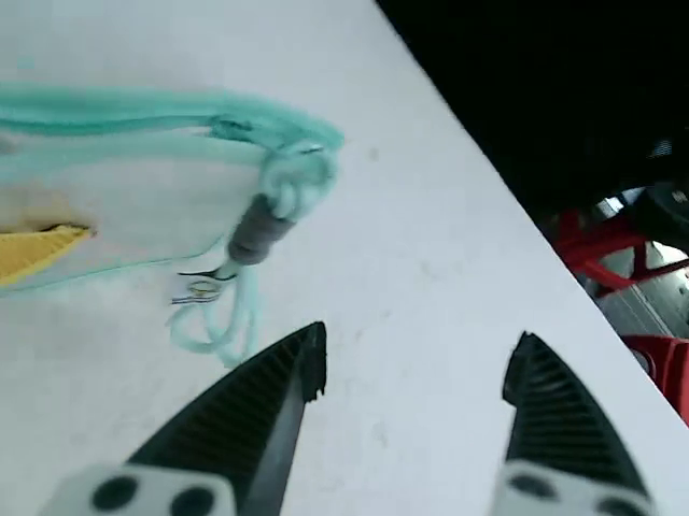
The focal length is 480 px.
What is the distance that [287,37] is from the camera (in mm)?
410

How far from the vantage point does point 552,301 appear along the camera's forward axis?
0.465 m

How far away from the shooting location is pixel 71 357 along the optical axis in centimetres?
28.4

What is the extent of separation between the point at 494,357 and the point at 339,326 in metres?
0.147

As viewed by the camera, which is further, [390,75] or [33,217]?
[390,75]

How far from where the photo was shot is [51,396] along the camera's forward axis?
10.82 inches

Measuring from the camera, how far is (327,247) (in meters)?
0.376

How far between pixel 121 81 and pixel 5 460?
24.7cm

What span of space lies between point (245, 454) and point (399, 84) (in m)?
0.419

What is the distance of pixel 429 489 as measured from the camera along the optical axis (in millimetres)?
360

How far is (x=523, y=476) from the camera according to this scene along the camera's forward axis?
0.263 ft

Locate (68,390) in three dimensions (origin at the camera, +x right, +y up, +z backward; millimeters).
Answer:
(-164, -76, -279)

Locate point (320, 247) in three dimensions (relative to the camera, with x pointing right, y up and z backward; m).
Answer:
(-0.027, 0.008, -0.373)

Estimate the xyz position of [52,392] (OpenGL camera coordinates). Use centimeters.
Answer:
(-17.1, -7.6, -27.6)

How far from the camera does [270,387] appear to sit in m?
0.107

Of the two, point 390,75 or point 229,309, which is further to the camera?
point 390,75

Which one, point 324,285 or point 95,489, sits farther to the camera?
point 324,285

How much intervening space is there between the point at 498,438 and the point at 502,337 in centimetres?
8.4

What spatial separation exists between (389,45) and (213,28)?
0.163 metres

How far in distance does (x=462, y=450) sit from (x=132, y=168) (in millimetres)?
320

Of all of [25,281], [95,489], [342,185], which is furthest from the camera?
[342,185]

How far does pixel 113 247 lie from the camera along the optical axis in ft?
1.015

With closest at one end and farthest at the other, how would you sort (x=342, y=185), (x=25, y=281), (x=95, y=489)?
(x=95, y=489), (x=25, y=281), (x=342, y=185)
